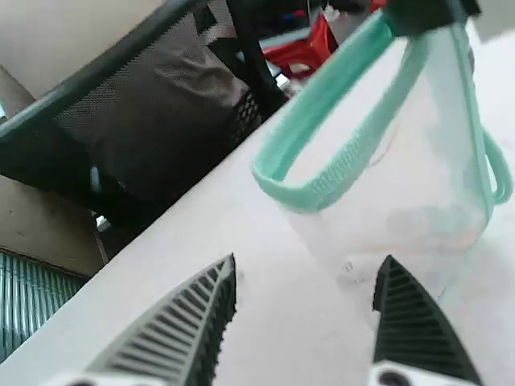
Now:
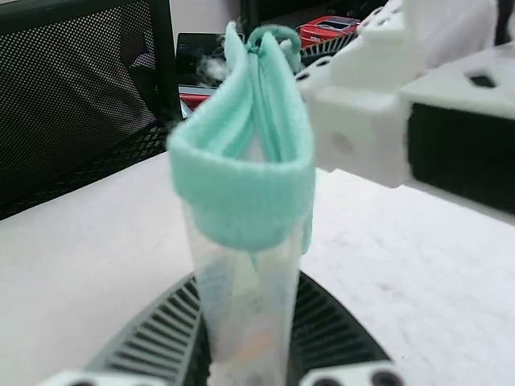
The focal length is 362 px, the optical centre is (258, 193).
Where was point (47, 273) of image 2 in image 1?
[217, 240]
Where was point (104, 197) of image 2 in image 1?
[234, 169]
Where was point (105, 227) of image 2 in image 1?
[245, 194]
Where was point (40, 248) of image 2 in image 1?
[203, 222]
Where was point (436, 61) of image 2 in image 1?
out of view
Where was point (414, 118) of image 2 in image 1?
moved
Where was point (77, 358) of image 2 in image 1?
[263, 295]
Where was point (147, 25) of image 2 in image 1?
[216, 0]
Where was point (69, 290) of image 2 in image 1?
[238, 248]
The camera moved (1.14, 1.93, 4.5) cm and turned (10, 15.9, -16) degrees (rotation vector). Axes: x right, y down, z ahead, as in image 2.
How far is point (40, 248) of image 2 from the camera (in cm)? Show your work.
In image 1: (203, 222)
Lens distortion: small
With the camera's turn undone = (203, 222) rotated by (-10, -15.9, 16) degrees = (74, 259)
Disparity in x = 74 - 40 = 34 px
Pixels from centre = 74 - 258 = -184 px
Depth = (focal length * move right - pixels from centre * move ahead) / disparity = (362 * 1.14 - (-184) * 4.5) / 34 = (412.68 - (-828)) / 34 = 1240.68 / 34 = 36.5 cm
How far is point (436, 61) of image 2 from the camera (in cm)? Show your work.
In image 1: out of view, so can't triangulate
Depth: about 10.5 cm
